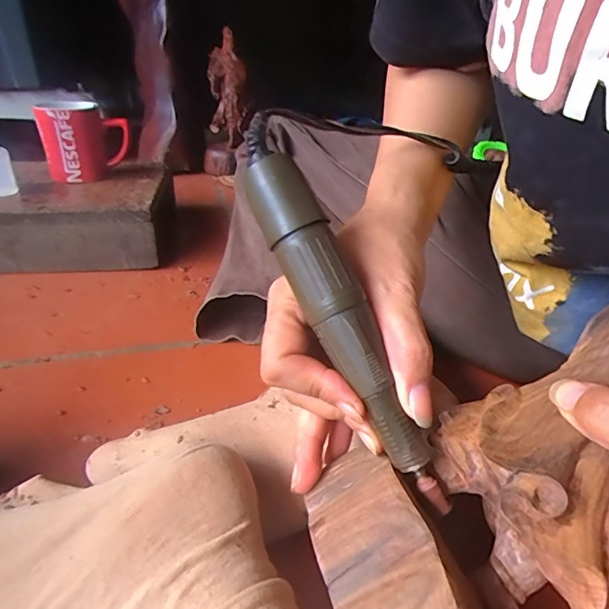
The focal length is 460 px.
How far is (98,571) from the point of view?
0.190 m

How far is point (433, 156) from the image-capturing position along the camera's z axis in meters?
0.270

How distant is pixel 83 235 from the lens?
52.9cm

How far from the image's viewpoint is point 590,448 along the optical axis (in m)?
0.174

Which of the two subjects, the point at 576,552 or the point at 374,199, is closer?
the point at 576,552

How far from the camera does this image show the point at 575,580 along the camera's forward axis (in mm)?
150

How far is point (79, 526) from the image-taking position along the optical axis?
201mm

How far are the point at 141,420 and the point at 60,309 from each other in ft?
0.651

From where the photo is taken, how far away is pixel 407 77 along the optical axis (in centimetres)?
30.4

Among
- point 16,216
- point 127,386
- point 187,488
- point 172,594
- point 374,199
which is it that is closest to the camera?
point 172,594

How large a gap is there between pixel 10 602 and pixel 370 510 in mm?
153

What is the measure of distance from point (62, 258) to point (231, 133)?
465mm

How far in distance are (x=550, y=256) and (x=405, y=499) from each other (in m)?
0.140

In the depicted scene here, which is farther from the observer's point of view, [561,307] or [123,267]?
[123,267]

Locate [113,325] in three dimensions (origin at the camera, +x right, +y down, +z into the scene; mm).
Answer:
(-190, 21, 453)

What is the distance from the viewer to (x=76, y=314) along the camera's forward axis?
1.531 ft

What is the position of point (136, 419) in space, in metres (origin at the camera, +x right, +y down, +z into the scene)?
(-0.127, 0.087, 0.344)

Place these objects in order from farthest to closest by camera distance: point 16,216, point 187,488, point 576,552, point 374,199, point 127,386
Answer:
point 16,216 > point 127,386 > point 374,199 > point 187,488 > point 576,552

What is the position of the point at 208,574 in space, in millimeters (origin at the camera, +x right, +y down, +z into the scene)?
(-39, 111, 187)

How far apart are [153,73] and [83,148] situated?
1.134ft

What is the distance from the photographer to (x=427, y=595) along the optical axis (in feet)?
0.478

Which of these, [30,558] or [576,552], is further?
[30,558]

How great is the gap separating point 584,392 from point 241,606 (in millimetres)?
157
